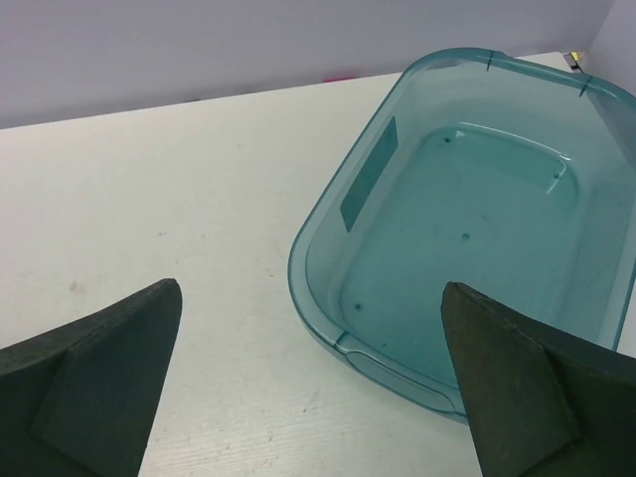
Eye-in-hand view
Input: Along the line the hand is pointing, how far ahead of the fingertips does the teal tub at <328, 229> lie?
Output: I'd say 6.9 in.
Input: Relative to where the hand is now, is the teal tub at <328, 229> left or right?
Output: Right, I think.
